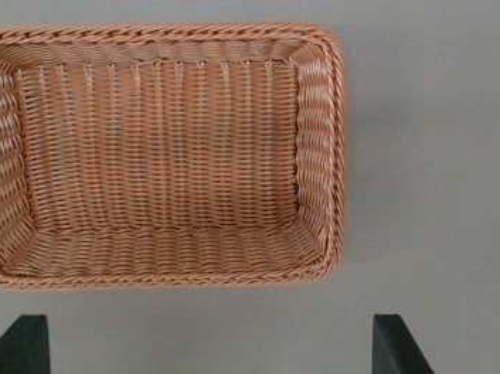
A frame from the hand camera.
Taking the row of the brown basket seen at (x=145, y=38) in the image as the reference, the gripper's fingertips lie below it.
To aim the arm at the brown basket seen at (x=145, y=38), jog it 7.8 cm to the left and 10.4 cm up.
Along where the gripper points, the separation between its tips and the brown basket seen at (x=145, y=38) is 32.4 cm.
